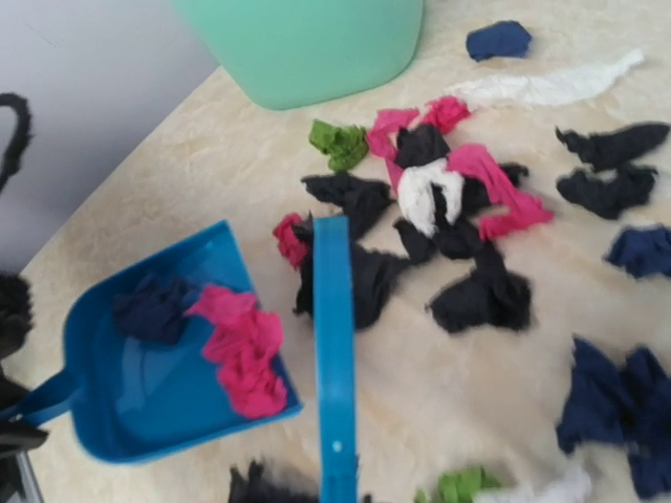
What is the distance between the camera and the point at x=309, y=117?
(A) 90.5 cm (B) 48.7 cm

B

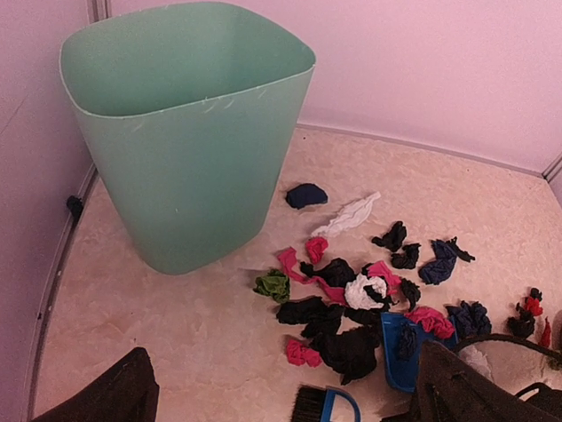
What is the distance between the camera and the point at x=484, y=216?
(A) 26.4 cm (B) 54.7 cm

B

